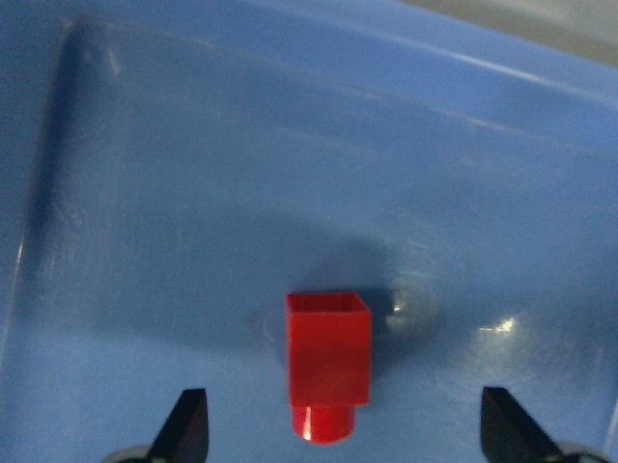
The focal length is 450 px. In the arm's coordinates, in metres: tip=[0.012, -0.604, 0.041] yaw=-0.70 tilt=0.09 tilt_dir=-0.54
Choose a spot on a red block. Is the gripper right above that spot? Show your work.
Red block: at (329, 325)
Going straight down, the gripper lands at: (340, 376)
Offset right in the image ≈ -0.003 m
Offset up in the image ≈ 0.021 m
Image right, in the arm's axes = (cos(yaw), sin(yaw)) = (cos(-0.70), sin(-0.70)) = (0.765, -0.644)
Image up, in the arm's axes = (-sin(yaw), cos(yaw)) = (0.644, 0.765)
Move = offset right × image right + offset up × image up = -0.003 × (0.765, -0.644) + 0.021 × (0.644, 0.765) = (0.011, 0.018) m
New position = tip + move = (0.012, -0.604) + (0.011, 0.018) = (0.023, -0.586) m
Length of the move = √(0.011² + 0.018²) = 0.021 m
Lined up (within 0.02 m)? 0.021 ≥ 0.02, so no
